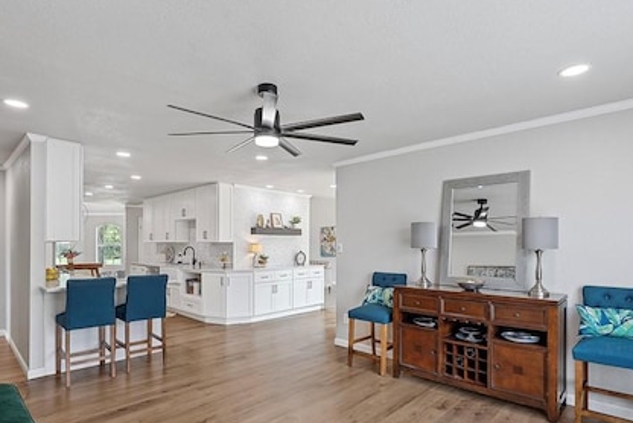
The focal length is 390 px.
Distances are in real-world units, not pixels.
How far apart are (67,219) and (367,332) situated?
3681 millimetres

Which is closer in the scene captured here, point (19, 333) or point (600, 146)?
point (600, 146)

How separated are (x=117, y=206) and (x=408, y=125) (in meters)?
10.3

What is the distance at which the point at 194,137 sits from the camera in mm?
3941

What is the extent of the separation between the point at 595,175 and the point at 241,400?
3482 mm

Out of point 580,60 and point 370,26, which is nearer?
point 370,26

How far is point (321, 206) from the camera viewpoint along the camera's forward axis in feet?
31.2

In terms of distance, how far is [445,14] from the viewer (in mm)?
1967

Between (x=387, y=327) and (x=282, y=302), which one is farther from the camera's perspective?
(x=282, y=302)

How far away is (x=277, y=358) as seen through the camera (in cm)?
439

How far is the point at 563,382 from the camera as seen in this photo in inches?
126

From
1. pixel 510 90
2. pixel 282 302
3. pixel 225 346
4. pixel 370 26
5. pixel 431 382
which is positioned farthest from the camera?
pixel 282 302

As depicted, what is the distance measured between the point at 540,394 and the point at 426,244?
157cm

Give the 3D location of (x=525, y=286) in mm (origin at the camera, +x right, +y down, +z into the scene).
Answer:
(1864, 690, 3515)

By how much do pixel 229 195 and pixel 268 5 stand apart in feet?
17.3

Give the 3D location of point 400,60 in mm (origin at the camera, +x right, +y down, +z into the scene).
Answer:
(497, -896, 2426)

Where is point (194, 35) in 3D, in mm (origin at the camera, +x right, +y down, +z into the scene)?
(-650, -913, 2081)

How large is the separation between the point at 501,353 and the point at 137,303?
3515 millimetres

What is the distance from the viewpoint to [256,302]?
6.42 meters

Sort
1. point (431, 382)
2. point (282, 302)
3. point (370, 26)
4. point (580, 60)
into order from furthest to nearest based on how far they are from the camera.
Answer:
point (282, 302) → point (431, 382) → point (580, 60) → point (370, 26)

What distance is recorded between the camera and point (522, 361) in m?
3.07

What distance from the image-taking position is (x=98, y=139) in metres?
4.03

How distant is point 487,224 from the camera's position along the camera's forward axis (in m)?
3.84
